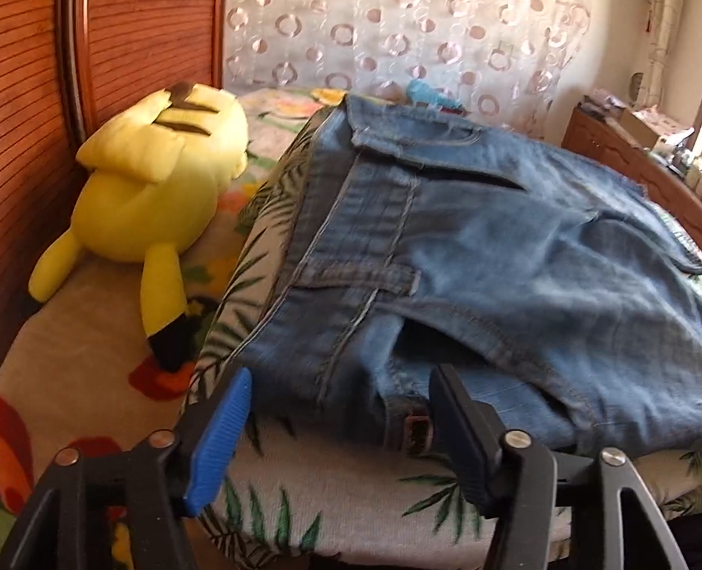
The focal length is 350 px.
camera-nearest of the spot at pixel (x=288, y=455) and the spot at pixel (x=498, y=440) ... the spot at pixel (x=498, y=440)
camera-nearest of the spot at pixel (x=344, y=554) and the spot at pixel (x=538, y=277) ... the spot at pixel (x=344, y=554)
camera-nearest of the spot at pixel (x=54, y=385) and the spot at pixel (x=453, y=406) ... the spot at pixel (x=453, y=406)
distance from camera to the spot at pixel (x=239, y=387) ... 9.7 cm
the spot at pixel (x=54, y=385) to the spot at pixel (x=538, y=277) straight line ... 49.5 cm
